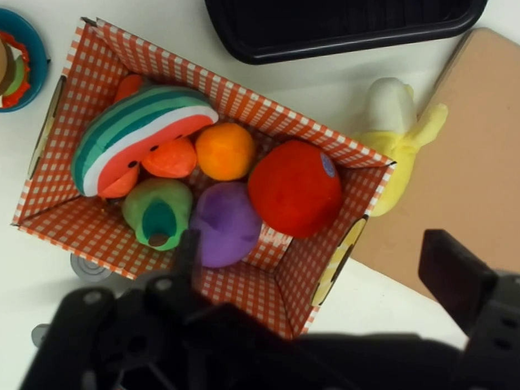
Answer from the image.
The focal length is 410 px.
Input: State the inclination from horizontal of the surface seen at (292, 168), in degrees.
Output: 30°
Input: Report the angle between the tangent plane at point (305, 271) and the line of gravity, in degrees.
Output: 14°
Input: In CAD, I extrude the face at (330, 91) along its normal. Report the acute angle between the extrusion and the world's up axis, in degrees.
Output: 0°
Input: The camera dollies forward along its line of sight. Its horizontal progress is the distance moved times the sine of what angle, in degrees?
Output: 11°
